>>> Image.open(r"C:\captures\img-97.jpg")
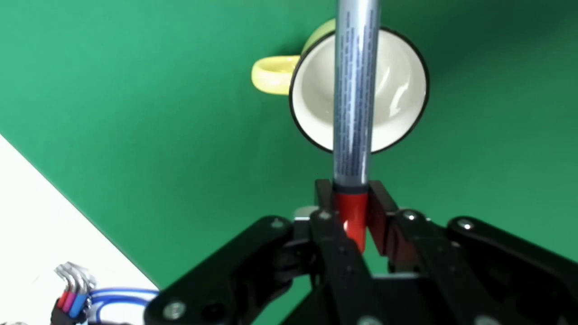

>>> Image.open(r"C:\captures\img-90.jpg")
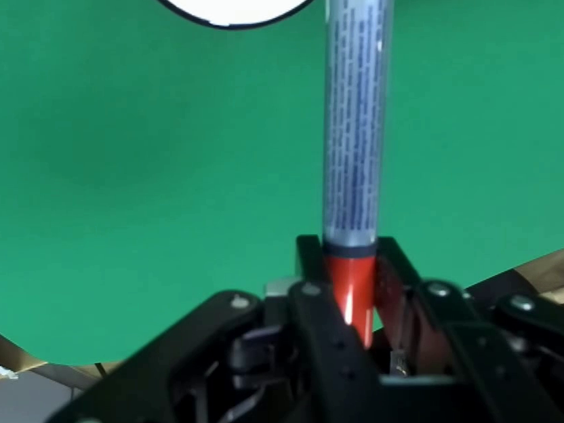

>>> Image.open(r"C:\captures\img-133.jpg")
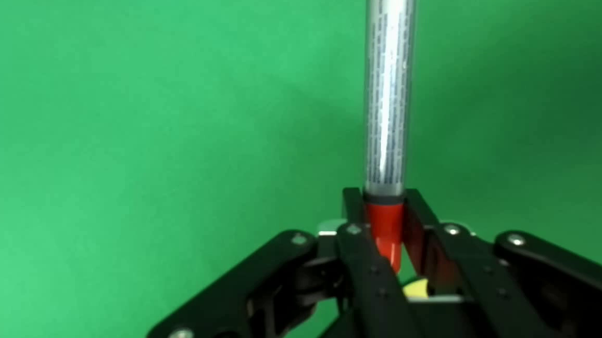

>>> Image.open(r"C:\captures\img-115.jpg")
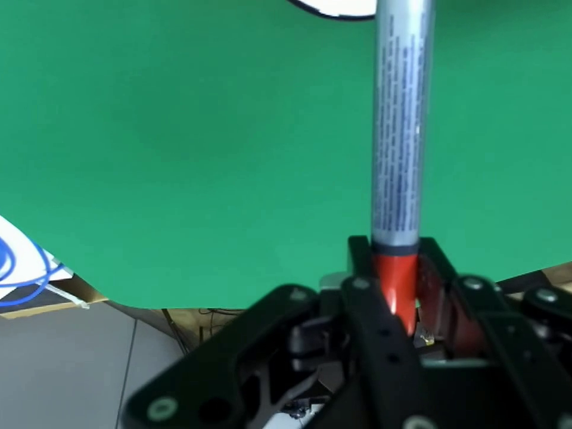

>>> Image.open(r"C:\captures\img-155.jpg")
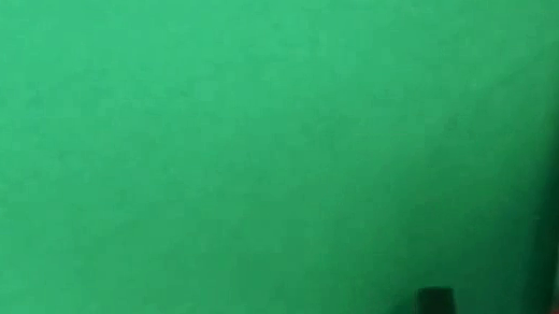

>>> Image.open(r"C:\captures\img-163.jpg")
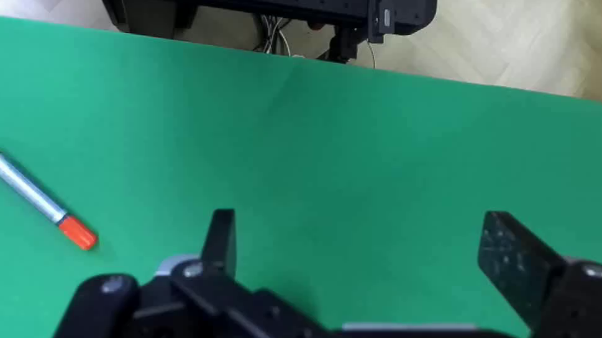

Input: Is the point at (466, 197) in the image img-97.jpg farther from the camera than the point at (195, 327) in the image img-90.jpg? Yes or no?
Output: Yes.
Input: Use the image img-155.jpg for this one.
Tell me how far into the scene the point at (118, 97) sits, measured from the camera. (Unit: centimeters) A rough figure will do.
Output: 17
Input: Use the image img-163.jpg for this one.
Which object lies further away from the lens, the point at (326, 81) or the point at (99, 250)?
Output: point at (326, 81)
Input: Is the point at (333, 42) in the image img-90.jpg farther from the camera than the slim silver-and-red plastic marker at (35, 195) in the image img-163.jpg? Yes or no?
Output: No.
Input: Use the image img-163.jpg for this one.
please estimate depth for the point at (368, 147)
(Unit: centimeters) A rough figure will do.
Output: 54
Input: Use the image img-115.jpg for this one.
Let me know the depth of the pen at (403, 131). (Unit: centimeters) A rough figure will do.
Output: 14
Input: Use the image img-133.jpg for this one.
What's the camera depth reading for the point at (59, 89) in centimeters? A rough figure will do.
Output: 29
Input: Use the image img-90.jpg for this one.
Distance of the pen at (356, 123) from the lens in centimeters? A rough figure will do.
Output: 15
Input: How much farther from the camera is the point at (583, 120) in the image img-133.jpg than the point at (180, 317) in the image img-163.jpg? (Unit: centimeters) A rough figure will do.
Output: 14
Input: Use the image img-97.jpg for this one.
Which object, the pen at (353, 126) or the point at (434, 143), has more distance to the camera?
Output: point at (434, 143)
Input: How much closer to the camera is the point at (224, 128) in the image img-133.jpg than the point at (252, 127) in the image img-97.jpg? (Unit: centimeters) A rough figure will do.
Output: 7
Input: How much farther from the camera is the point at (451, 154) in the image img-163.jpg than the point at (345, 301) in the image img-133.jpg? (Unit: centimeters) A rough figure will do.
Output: 46
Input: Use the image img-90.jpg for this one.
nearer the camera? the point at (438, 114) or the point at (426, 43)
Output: point at (426, 43)
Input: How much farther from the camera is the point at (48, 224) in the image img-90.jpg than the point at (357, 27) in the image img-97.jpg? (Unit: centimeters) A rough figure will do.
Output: 29
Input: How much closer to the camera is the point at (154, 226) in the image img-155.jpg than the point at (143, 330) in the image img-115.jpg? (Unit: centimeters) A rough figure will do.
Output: 236
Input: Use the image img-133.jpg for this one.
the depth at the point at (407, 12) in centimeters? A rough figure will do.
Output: 13
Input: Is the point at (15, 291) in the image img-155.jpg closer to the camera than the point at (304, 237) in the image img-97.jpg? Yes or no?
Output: No.
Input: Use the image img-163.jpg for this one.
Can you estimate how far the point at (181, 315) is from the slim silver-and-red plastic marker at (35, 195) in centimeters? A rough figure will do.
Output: 38
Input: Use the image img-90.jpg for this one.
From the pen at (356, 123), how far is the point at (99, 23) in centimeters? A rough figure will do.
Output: 22
